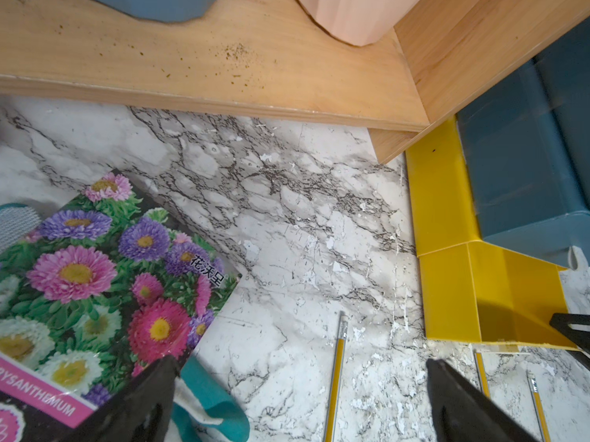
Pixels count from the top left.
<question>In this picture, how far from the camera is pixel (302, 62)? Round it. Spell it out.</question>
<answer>twenty-one centimetres</answer>
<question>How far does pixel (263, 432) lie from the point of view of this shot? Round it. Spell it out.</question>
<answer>eighteen centimetres</answer>
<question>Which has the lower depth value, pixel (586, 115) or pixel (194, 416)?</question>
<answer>pixel (194, 416)</answer>
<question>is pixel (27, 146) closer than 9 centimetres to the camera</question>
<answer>no</answer>
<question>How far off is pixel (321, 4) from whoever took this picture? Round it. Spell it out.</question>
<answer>twenty-one centimetres</answer>
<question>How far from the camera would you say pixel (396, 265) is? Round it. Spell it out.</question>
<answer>twenty-nine centimetres</answer>
